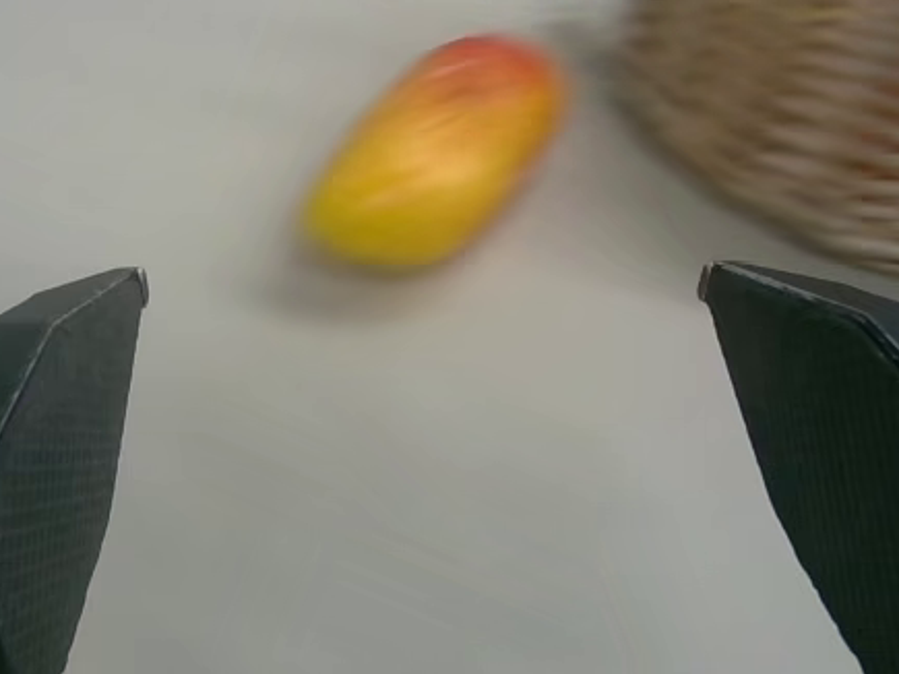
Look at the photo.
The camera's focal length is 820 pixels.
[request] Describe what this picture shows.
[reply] A blurry yellow and red fruit that looks like a mango lies on a pale surface near a woven basket, with two dark gripper fingers at the sides of the view.
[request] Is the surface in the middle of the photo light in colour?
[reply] Yes, the surface is a pale whitish grey.
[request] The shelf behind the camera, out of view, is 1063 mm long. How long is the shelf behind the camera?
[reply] 1063 mm
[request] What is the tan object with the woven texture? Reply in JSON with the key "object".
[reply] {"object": "basket"}
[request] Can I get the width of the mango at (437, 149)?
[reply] Approximately 52 millimetres
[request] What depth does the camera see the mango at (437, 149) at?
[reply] Approximately 239 millimetres
